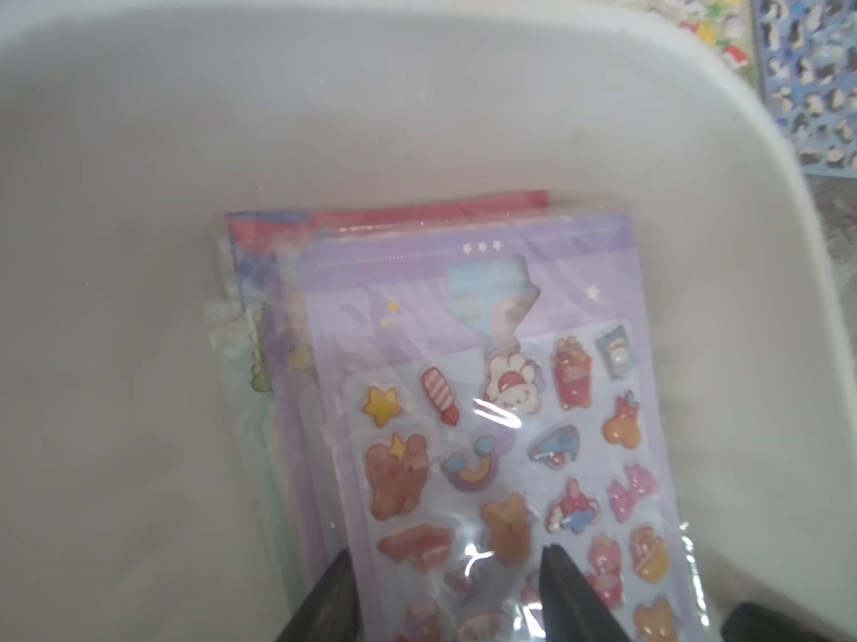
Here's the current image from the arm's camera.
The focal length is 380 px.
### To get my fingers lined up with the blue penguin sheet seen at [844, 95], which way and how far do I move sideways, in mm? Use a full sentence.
Laterally, the blue penguin sheet seen at [844, 95] lies away from the gripper tips by 176 millimeters to the right.

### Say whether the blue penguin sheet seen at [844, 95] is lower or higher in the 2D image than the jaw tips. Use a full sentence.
In the 2D image, the blue penguin sheet seen at [844, 95] appears higher than the jaw tips.

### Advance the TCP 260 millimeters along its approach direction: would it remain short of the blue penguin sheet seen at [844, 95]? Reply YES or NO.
NO.

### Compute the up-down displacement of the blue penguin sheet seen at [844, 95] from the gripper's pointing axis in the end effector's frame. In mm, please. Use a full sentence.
The up/down move of the end effector in its own frame that lines it up with the blue penguin sheet seen at [844, 95] is 105 millimeters up.

